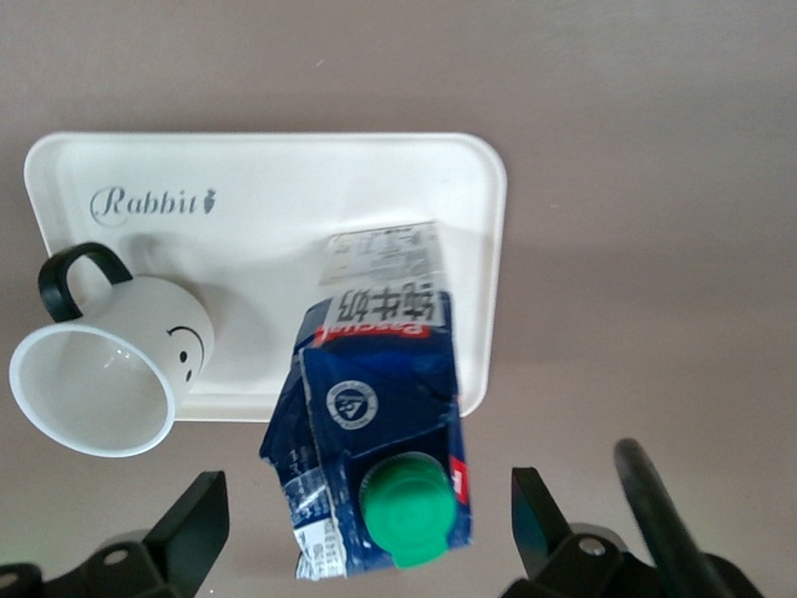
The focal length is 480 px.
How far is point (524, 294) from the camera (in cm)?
35.1
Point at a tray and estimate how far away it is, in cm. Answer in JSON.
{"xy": [231, 217], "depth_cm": 32.3}
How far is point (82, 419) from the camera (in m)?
0.299
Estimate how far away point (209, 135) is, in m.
0.301
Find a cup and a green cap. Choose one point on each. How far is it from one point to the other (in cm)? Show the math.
Cup: pixel (101, 379), depth ≈ 31.2 cm
Green cap: pixel (407, 503), depth ≈ 15.4 cm
Gap across the image ≈ 19.8 cm
Depth gap = 31.2 − 15.4 = 15.8 cm
Distance = √(gap across the image² + depth gap²) = √(19.8² + 15.8²) = 25.3 cm
